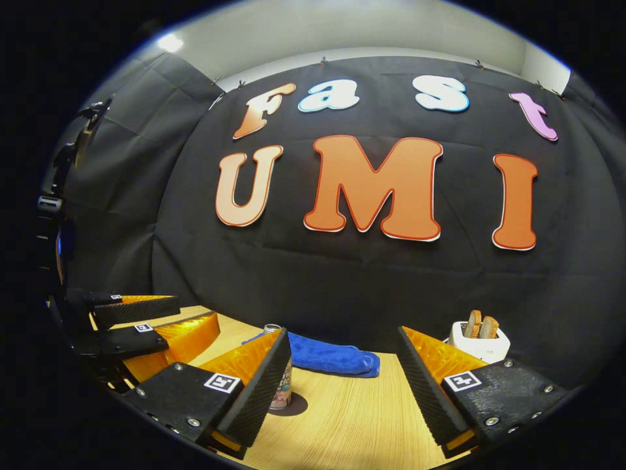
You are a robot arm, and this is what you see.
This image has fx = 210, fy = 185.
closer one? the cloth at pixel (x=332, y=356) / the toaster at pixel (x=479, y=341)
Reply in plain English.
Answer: Looks like the toaster.
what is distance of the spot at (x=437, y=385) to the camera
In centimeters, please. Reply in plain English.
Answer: 5.7 centimeters, roughly.
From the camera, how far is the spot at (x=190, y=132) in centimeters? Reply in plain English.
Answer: Its depth is about 86.6 centimeters.
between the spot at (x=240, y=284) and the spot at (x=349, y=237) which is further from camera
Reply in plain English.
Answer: The spot at (x=240, y=284), by depth.
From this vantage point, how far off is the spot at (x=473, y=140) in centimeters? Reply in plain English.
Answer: Approximately 40.9 centimeters.
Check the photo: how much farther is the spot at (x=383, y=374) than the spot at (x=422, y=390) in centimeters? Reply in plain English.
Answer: Looks like 31.8 centimeters.
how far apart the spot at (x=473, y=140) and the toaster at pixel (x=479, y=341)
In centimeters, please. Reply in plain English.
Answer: Somewhere around 59.3 centimeters.
